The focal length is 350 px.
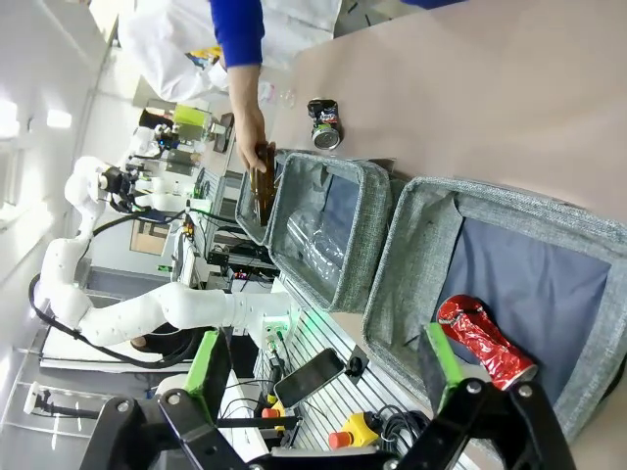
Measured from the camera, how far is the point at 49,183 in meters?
3.562

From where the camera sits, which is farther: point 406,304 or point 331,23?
point 331,23

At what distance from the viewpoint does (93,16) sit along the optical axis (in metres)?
3.375

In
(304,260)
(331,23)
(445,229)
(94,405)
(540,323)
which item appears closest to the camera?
(540,323)

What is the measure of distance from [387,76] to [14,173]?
3.707m

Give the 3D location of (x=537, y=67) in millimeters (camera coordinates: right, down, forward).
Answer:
(272, -213, 334)

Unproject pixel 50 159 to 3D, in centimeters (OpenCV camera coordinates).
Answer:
(-323.2, -101.5, 342.8)

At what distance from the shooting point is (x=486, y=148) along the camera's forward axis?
403 mm

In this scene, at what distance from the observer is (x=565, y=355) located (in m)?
0.270

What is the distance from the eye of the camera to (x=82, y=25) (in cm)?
309.5

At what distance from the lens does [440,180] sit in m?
0.365

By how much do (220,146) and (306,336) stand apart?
1868 millimetres

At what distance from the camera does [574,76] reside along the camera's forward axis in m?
0.289

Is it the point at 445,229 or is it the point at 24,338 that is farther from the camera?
the point at 24,338

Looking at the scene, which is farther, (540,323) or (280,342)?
(280,342)

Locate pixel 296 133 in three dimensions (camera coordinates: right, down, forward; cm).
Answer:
(-4.7, -29.3, 93.1)

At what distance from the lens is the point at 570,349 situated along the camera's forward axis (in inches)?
10.51

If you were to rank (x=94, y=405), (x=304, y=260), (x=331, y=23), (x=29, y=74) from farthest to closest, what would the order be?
(x=94, y=405), (x=29, y=74), (x=331, y=23), (x=304, y=260)

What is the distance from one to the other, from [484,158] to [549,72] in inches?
5.54

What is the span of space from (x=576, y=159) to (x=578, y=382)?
8.81 inches

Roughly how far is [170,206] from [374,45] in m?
1.986

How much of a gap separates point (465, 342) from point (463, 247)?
0.125m

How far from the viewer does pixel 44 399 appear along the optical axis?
19.91 inches
